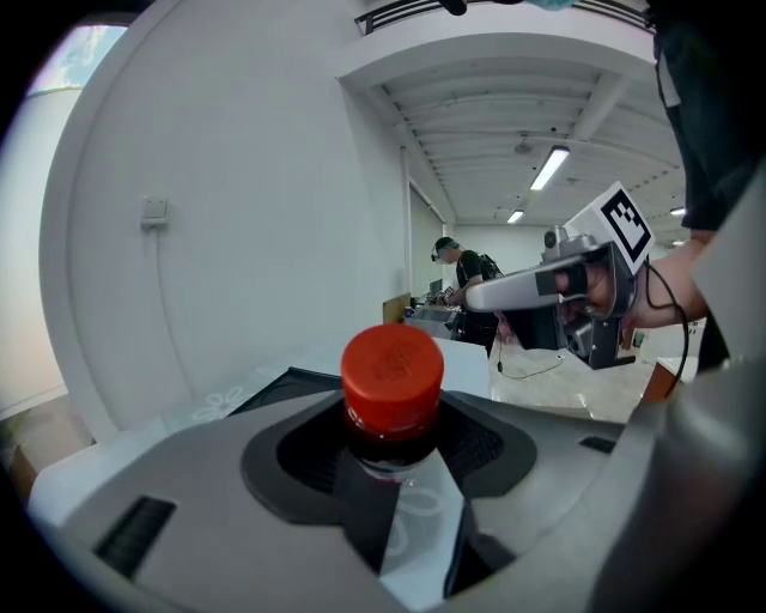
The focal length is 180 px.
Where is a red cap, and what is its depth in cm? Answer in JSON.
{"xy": [391, 375], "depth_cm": 7.1}
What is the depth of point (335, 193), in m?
0.955
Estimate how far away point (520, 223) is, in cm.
423.4
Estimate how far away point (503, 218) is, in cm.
424.1
